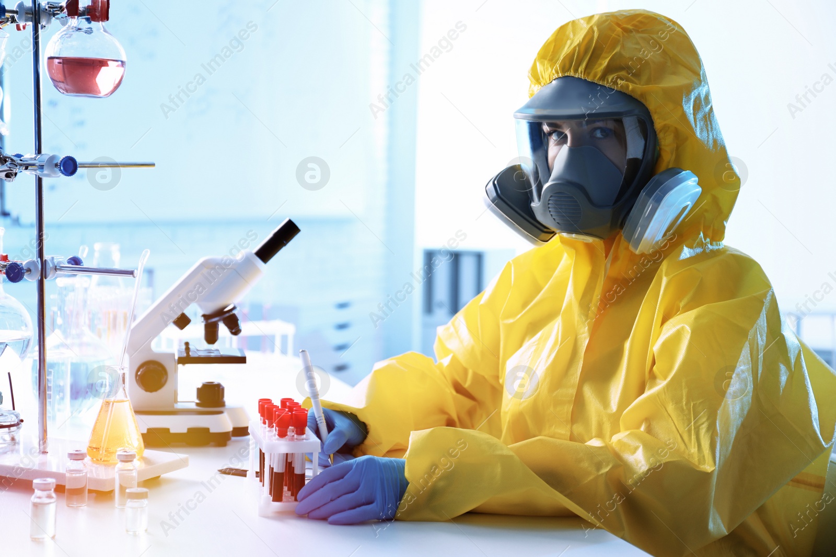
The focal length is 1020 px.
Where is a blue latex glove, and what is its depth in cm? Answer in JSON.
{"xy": [355, 491], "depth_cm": 112.3}
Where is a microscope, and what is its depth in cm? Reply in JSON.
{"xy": [164, 366], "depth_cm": 140.0}
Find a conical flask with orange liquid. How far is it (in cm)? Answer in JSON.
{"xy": [117, 403], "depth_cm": 121.4}
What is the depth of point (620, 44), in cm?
133.4
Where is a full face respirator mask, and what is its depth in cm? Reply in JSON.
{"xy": [589, 169], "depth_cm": 133.2}
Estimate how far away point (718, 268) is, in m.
1.29
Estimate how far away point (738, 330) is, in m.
1.22
